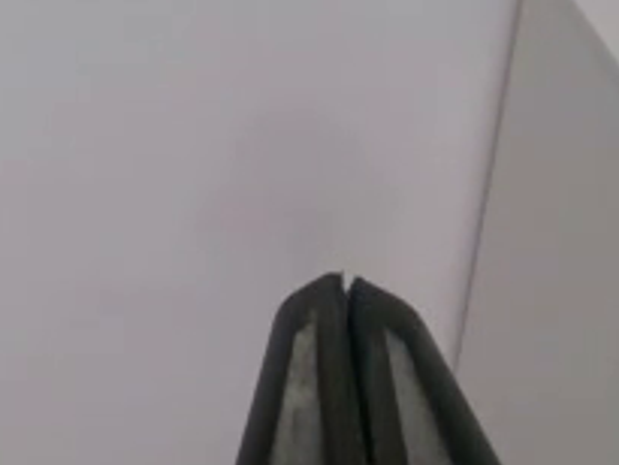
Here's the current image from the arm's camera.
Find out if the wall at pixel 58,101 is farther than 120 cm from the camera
No
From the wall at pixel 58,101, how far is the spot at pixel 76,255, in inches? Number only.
4.1
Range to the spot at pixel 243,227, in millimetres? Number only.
622
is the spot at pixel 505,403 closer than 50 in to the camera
Yes
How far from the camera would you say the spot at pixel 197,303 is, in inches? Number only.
25.6
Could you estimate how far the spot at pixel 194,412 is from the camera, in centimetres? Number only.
70.3
